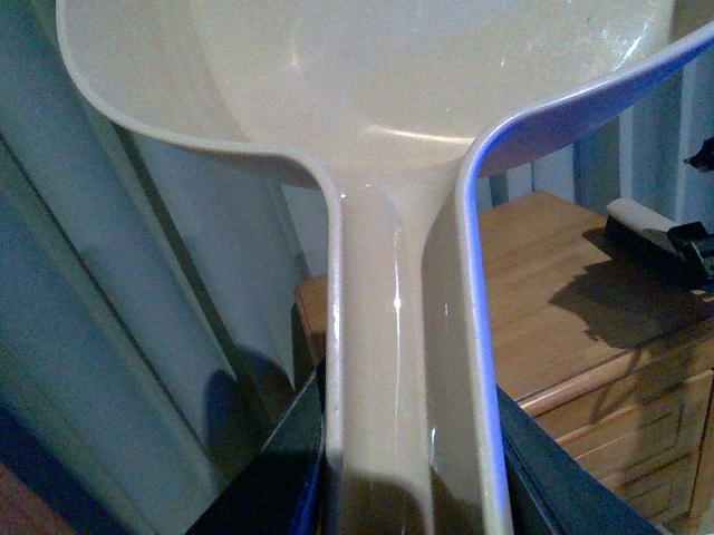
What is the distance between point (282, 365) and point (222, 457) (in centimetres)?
22.7

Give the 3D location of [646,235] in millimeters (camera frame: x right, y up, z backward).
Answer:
(359, 47, -546)

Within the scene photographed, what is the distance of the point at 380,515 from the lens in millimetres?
78

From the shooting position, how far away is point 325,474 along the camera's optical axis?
0.238ft

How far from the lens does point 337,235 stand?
88 mm

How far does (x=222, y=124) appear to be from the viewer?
7.15 inches

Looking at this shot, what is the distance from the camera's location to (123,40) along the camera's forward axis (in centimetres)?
16.5

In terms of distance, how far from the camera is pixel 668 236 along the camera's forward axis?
454 mm

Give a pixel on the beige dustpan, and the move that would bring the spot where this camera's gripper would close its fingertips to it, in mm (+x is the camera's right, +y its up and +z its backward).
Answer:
(369,78), offset (-3, 101, -80)

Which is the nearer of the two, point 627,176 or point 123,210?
point 123,210

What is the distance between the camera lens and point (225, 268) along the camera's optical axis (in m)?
0.688

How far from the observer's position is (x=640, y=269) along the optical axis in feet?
1.826

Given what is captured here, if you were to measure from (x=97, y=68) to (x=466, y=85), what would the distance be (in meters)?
0.129

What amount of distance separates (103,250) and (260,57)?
1.739 ft

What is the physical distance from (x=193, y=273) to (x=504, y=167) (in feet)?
2.074

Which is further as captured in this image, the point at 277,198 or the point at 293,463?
the point at 277,198

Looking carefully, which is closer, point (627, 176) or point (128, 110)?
point (128, 110)

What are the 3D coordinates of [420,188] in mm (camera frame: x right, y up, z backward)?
(15, 20, -103)
